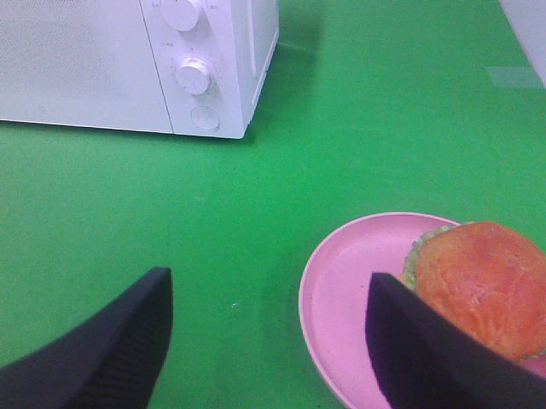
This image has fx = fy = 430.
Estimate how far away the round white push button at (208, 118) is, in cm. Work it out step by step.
True size: about 3.3 cm
Opposite edges: (192, 118), (218, 118)
Size in the image = 218 - 192 = 26 px
Depth = focal length * true size / size in the image = 430 * 3.3 / 26 = 54.6 cm
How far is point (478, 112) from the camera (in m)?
0.55
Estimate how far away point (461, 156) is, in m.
0.50
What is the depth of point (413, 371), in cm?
10.7
